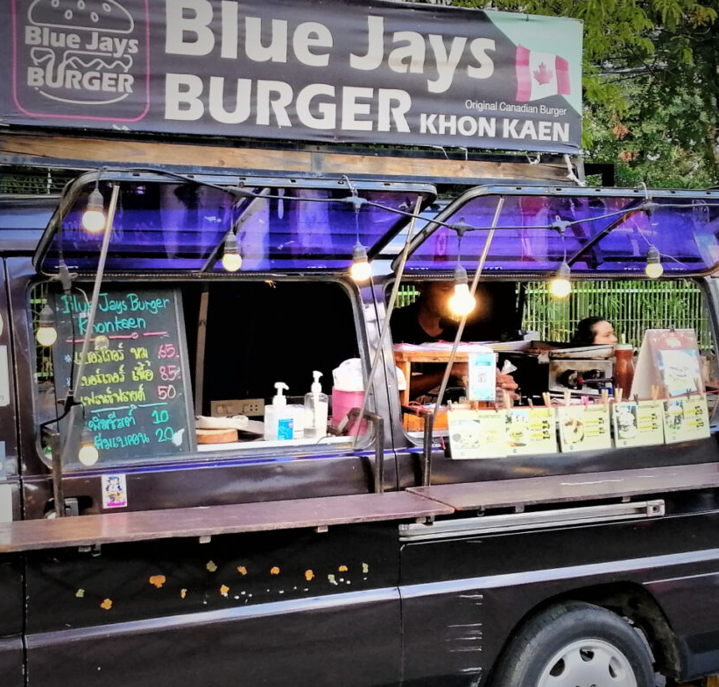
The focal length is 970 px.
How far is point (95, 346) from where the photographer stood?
11.4 feet

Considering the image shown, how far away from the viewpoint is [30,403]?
3247 millimetres

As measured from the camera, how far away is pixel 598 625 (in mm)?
3925

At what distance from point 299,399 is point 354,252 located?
1596mm

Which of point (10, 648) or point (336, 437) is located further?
point (336, 437)

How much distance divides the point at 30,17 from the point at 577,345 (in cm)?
320

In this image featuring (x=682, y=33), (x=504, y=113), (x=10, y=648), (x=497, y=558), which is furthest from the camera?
(x=682, y=33)

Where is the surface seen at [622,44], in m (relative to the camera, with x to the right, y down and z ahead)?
(3.05, -3.48, 11.31)

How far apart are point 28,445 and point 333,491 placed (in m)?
1.10

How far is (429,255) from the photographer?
4157 millimetres

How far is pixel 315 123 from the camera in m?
4.28

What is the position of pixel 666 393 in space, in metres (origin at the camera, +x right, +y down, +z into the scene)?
(1.41, 0.23, 4.42)

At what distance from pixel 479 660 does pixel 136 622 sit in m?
1.33

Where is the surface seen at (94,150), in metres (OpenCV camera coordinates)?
(-1.06, -0.77, 3.93)

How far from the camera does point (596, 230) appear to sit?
170 inches

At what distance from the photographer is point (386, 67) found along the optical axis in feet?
14.3

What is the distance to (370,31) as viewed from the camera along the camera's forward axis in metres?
4.32

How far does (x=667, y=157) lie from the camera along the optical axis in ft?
66.2

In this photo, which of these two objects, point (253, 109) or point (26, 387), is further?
point (253, 109)

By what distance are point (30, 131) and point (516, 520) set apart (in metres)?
2.38

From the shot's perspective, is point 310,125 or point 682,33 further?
point 682,33

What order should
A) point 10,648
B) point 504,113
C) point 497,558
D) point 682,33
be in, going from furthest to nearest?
point 682,33, point 504,113, point 497,558, point 10,648

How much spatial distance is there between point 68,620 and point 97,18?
7.54 feet
